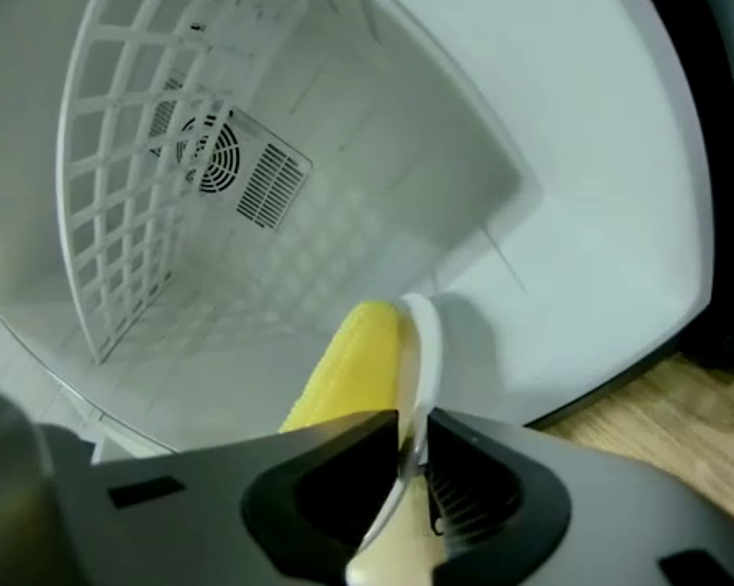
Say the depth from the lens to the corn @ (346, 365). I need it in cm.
I'd say 13.5 cm.
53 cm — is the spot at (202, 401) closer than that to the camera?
yep
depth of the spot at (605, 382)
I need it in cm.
Close to 7.2 cm.
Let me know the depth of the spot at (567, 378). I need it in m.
Close to 0.082 m.
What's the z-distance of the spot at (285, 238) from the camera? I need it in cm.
28.5 cm.
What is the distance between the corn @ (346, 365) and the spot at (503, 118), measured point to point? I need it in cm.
approx 15.5 cm
